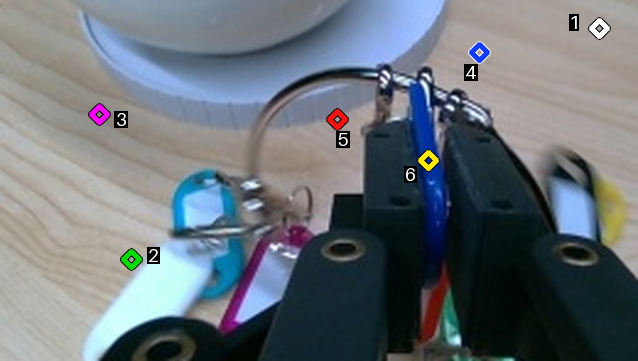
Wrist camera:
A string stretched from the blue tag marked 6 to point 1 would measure 19.0 cm.
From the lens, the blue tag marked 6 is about 9.6 cm away.
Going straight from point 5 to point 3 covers 9.6 cm.
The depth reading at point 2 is 18.8 cm.
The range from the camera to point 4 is 22.9 cm.
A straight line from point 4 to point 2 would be 16.2 cm long.
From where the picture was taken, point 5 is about 21.4 cm away.
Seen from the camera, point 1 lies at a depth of 23.3 cm.
